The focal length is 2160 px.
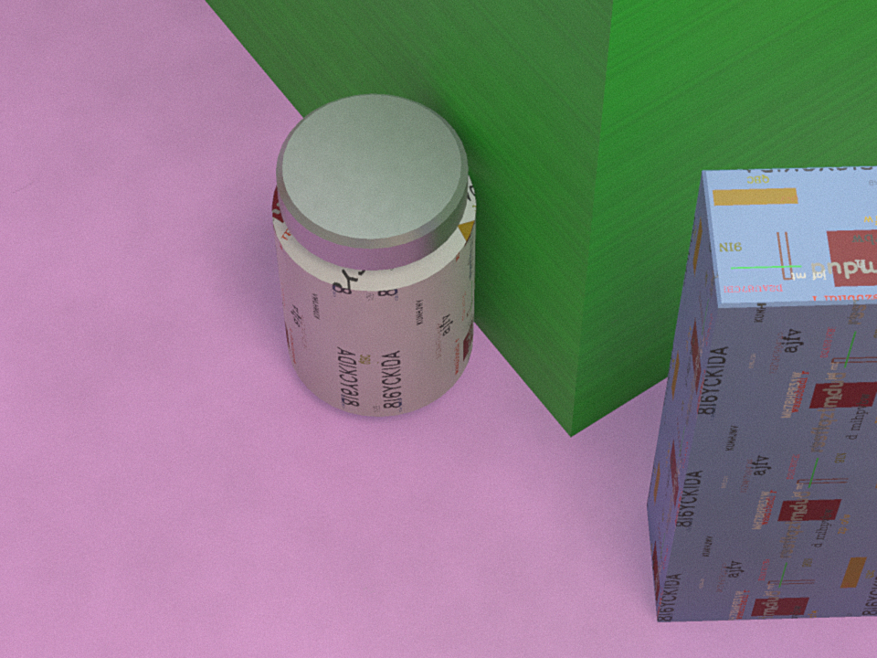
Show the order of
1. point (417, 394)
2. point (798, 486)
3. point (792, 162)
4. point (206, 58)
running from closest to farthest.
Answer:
point (798, 486), point (792, 162), point (417, 394), point (206, 58)

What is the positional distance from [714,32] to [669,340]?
0.149 metres

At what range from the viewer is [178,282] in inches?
28.30

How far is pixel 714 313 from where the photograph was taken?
1.673 ft

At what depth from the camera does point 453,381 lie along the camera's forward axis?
0.688 meters

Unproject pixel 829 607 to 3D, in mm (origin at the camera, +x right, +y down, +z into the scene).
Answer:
(117, 83, 646)

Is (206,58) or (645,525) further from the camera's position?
(206,58)

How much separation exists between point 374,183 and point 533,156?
0.164ft

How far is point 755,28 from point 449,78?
0.099m

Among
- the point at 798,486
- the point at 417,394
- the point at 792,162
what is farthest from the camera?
the point at 417,394

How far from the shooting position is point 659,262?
631mm

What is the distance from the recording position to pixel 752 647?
25.51 inches

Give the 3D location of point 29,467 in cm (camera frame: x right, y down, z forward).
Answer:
(-12.9, 4.4, 68.2)

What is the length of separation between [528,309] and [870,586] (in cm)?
13.1

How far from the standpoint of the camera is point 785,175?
524 mm

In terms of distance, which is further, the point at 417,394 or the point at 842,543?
the point at 417,394

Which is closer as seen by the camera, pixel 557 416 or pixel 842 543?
pixel 842 543

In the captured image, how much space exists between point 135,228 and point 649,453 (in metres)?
0.190

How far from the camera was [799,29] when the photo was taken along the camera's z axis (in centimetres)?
57.8

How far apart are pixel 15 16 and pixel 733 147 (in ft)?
0.983

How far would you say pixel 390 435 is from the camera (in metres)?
0.687

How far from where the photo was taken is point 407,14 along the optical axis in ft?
2.047

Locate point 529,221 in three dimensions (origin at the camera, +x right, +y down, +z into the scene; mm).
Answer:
(26, -31, 625)
